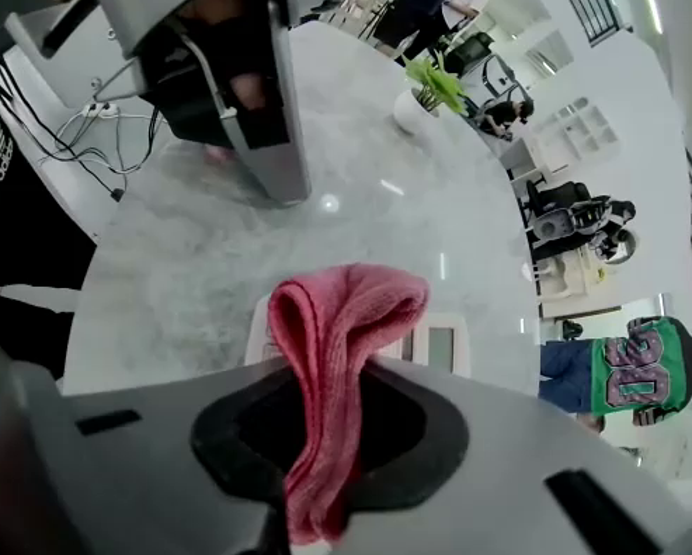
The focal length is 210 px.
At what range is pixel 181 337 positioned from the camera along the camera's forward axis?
0.322ft

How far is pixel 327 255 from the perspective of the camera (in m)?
0.153

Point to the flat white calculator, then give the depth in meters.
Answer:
(438, 346), 0.146 meters

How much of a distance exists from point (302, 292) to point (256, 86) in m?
0.084

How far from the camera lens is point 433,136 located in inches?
11.02

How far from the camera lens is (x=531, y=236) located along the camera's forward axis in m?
2.205

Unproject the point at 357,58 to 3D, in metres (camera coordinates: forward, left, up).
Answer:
(0.231, -0.022, 0.343)

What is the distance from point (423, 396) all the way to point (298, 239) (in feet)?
0.385

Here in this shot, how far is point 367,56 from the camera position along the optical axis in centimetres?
24.8

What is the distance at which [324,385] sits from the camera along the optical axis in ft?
0.275

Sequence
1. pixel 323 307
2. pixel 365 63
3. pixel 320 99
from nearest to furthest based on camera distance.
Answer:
1. pixel 323 307
2. pixel 320 99
3. pixel 365 63

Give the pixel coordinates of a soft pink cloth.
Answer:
[346,314]

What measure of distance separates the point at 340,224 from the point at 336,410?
0.414 ft

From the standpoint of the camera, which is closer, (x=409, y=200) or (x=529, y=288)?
(x=409, y=200)

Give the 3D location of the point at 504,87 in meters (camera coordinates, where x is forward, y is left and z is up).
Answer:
(2.070, -2.553, 2.856)

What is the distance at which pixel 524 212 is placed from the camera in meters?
2.627

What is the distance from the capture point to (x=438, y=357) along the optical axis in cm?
14.4

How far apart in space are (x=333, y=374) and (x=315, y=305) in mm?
30

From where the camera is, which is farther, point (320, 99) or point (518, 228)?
point (518, 228)
